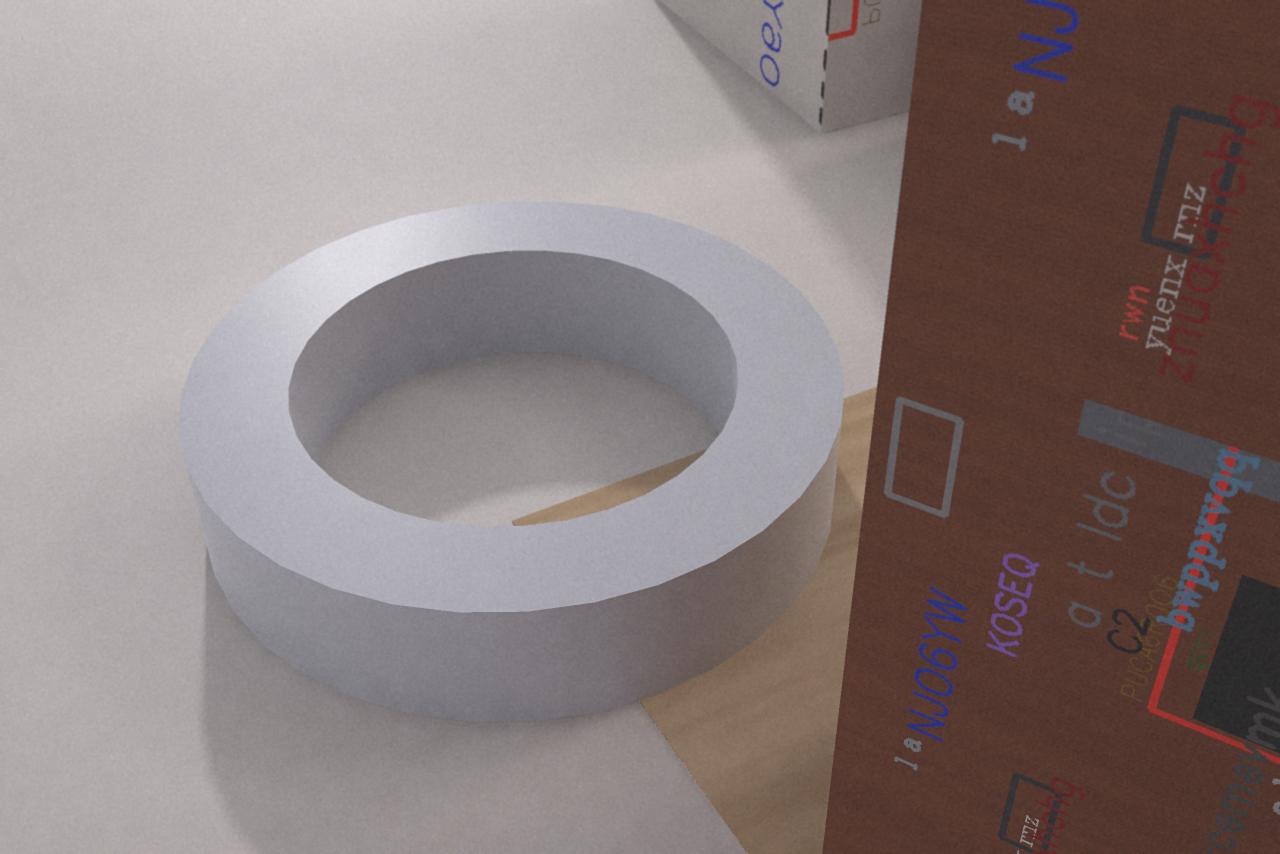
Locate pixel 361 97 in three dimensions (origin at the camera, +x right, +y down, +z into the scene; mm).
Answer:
(-71, -84, 388)

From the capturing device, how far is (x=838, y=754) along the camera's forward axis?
0.174 m

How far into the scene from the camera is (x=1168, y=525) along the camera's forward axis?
0.433 ft

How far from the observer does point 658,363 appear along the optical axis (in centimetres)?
29.4

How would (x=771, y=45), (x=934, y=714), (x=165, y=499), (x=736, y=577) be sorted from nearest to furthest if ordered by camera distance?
(x=934, y=714) < (x=736, y=577) < (x=165, y=499) < (x=771, y=45)

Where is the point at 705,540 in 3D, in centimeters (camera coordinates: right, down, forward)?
(1.0, 1.7, 22.8)

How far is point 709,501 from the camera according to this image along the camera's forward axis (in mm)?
234

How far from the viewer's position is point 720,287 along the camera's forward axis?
0.279m

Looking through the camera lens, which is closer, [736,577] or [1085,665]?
[1085,665]

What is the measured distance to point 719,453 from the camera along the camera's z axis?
243mm

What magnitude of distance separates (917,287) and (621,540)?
103 mm

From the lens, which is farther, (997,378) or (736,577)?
(736,577)

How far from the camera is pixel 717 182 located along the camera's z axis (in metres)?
0.355

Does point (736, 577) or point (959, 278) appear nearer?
point (959, 278)

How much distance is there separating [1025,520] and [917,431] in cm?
1.3

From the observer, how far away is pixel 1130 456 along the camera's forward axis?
0.130m

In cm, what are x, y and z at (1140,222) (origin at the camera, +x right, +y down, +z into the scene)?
(3.9, -1.6, 11.7)

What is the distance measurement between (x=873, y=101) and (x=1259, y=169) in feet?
0.884

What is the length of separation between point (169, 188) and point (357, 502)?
0.499 feet

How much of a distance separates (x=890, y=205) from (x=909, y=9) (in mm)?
51

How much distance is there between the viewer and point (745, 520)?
0.231 m

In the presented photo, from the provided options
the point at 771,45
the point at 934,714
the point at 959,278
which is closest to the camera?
the point at 959,278

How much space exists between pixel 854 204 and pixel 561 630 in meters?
0.161
